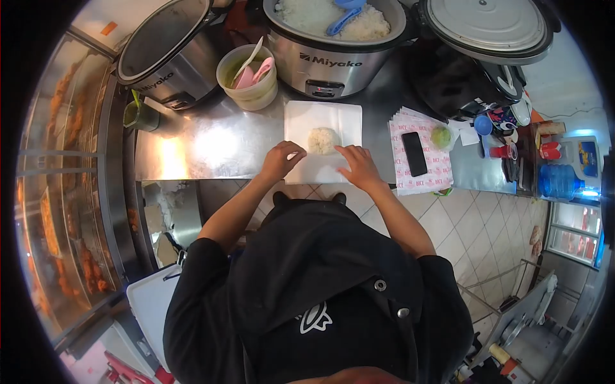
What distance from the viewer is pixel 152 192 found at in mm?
1233

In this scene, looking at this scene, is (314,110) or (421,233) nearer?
(421,233)

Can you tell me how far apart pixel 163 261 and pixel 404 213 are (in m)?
1.857

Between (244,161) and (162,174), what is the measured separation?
1.219 feet

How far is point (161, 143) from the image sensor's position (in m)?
0.583

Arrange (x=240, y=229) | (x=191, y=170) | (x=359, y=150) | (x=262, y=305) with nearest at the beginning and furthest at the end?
(x=262, y=305) < (x=240, y=229) < (x=359, y=150) < (x=191, y=170)

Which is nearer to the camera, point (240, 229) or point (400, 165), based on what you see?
point (240, 229)

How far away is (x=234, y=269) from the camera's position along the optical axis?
0.822 ft

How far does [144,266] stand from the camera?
1.961 ft

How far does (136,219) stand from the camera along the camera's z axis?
0.598 m

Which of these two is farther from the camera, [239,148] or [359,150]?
[239,148]

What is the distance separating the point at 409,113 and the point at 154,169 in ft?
3.403

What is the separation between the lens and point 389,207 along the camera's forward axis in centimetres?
49.3

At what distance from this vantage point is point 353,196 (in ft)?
5.136

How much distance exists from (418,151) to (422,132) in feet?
0.263

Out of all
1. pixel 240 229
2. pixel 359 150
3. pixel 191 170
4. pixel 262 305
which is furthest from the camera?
pixel 191 170

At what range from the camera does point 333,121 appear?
2.061 ft

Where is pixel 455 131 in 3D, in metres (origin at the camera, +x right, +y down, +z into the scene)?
(0.610, -0.303, 0.673)

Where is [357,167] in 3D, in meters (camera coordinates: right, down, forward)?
(0.108, -0.087, 0.522)

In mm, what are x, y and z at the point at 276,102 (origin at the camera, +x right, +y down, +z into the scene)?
(-164, -387, 704)

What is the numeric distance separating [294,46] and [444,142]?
1.986 feet

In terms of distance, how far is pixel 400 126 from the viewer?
25.56 inches

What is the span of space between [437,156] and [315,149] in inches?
19.35
